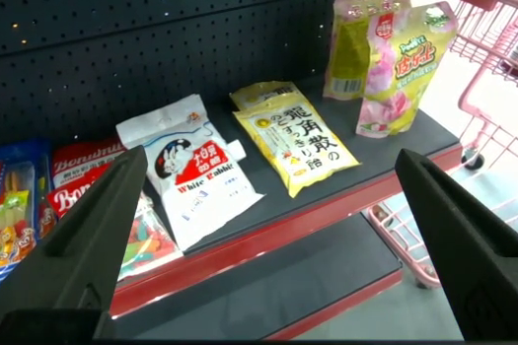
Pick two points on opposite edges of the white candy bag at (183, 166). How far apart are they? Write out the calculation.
True span: about 12.4 cm
Endpoints: (153, 186), (224, 141)
Span in the image = sqrt((224 - 153)^2 + (186 - 141)^2) = 84 px
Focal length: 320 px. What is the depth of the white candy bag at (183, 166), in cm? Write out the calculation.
Depth = focal length * true span / span in the image = 320 * 12.4 / 84 = 47.2 cm
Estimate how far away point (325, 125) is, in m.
0.549
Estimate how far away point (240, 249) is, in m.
0.452
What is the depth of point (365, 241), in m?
0.872
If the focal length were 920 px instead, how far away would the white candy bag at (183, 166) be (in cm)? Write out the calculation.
Depth = focal length * true span / span in the image = 920 * 12.4 / 84 = 135.8 cm
